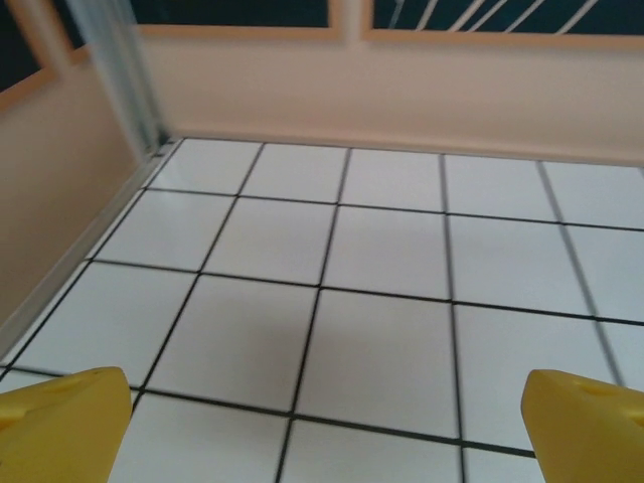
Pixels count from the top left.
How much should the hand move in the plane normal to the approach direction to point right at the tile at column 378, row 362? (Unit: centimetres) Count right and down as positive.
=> [+3.7, +11.5]
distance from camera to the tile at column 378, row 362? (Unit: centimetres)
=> 26.3
